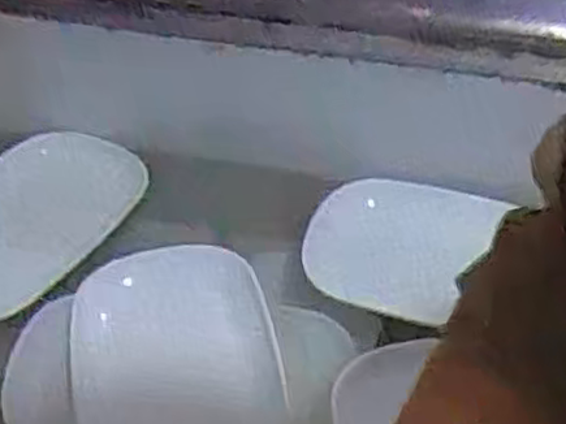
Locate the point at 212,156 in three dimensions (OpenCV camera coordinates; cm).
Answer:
(-5.6, -4.4, 73.4)

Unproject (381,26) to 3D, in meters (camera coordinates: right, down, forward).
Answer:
(0.071, -0.133, 0.656)

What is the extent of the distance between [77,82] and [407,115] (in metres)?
0.262

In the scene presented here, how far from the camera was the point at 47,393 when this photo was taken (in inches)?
22.56

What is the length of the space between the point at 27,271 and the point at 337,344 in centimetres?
24.8

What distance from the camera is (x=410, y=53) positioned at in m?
0.640

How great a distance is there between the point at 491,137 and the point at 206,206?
0.801 ft

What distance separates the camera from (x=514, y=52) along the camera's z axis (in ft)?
2.089

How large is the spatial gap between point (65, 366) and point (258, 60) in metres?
0.253

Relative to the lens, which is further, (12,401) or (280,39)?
(280,39)

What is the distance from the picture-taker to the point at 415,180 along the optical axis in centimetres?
70.3

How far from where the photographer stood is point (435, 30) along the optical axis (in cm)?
63.7

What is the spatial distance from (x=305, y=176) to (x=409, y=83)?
0.412 feet

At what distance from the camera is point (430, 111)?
665 mm

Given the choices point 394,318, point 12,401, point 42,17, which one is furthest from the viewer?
point 42,17

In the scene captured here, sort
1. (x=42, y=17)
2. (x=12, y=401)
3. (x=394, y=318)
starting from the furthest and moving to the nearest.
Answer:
(x=42, y=17), (x=394, y=318), (x=12, y=401)

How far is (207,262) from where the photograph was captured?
636 mm

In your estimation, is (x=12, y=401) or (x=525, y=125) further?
(x=525, y=125)

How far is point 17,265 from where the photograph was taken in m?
0.687

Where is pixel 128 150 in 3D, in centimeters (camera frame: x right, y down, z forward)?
(-12.6, -5.0, 74.9)

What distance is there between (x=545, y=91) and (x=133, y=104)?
12.27 inches

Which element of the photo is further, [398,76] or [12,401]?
[398,76]

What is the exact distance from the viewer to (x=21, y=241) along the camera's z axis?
2.286 ft
